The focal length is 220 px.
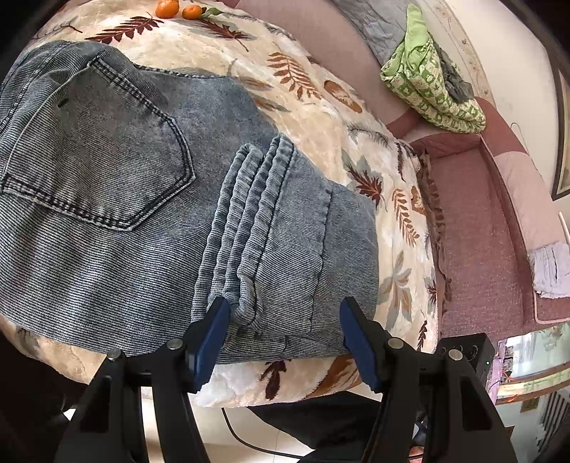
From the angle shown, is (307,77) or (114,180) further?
(307,77)

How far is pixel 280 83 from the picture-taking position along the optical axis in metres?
0.271

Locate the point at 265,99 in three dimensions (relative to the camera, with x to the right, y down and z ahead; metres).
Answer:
(-0.024, -0.189, 0.239)

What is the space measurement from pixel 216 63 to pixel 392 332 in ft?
1.501

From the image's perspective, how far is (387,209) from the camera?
37.8 cm

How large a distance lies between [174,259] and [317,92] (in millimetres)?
347

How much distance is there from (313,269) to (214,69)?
0.257m

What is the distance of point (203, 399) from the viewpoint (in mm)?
128

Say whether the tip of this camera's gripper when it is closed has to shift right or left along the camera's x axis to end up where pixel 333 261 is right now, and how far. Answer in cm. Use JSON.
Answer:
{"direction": "right", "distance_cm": 4.5}

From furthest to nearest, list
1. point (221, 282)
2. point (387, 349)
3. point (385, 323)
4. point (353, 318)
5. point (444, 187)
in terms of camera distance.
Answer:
point (444, 187)
point (385, 323)
point (221, 282)
point (353, 318)
point (387, 349)

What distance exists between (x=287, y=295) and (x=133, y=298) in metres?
0.102

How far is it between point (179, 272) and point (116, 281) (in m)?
0.039

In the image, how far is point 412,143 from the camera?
2.202 ft

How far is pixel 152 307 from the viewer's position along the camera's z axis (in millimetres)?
99

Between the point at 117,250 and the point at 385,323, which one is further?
the point at 385,323

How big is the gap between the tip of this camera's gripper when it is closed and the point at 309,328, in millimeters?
45

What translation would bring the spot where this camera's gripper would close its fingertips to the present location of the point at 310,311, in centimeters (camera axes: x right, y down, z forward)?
(2.0, 1.6, 3.2)

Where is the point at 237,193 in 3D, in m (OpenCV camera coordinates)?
(-0.034, -0.038, 0.155)

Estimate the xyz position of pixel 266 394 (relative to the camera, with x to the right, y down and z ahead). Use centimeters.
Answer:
(-1.5, 13.1, 15.9)

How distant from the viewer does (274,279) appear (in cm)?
15.1

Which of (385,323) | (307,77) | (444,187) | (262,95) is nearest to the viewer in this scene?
(262,95)

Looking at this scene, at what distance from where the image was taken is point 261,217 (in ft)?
0.523

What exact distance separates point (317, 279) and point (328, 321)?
38mm

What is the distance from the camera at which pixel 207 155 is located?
0.150 m

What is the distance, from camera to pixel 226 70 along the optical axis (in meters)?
0.205

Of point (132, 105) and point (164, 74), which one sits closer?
point (132, 105)

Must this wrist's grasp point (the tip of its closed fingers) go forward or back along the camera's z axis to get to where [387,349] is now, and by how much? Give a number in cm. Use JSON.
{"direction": "back", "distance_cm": 6.0}
